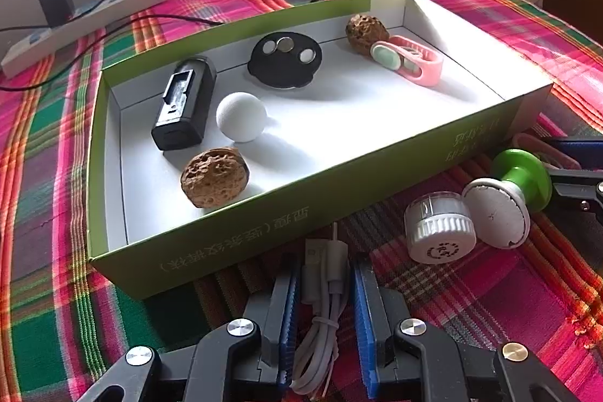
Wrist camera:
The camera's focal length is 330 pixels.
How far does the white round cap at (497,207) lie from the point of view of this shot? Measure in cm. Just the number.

12

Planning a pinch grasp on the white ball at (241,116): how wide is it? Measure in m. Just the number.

0.03

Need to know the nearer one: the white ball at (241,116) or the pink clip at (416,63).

white ball

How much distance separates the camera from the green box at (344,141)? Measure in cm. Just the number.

17

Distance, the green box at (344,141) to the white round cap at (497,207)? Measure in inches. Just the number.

3

